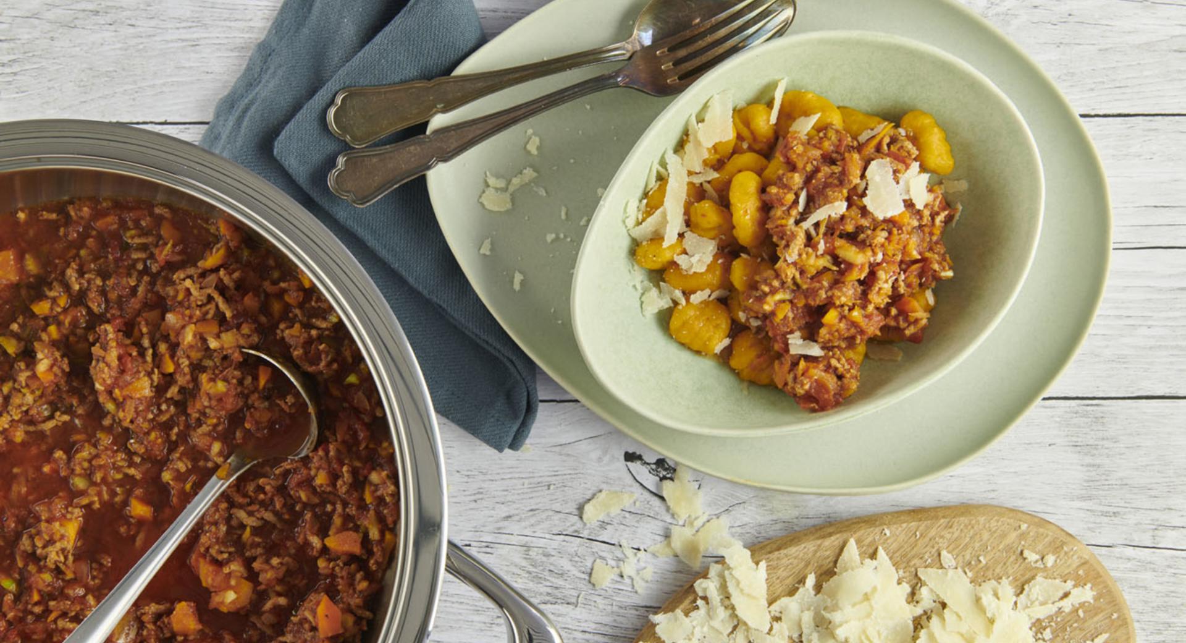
Give me the range from the camera to the minced meat sauce portion @ (845, 263).
Around 39 cm

What's the green ceramic bowl @ (970, 241)'s width?
Around 19 cm

What's the z-distance of the green ceramic bowl @ (970, 241) from the camera?
Around 42 cm

Quick check: how far is the gnocchi piece @ (747, 209) from the minced meat sauce portion @ (845, 263)?
Around 4 cm

Check the length of the gnocchi piece @ (747, 209).
Around 3 cm

Set the gripper width for the minced meat sauce portion @ (845, 263): how wide is it?
Around 7 cm

The minced meat sauce portion @ (845, 263) — how long is it?
Around 10 cm

Verify: width of the gnocchi piece @ (747, 209) > 3 cm? Yes or no?
No

